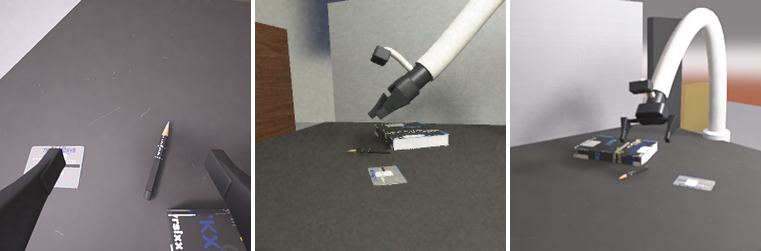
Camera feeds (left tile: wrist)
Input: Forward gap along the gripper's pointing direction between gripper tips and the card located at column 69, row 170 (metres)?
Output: 0.055m
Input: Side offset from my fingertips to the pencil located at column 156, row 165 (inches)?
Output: 1.1in right
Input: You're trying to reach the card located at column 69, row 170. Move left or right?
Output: left
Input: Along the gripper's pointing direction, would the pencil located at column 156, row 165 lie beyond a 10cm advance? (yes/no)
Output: no
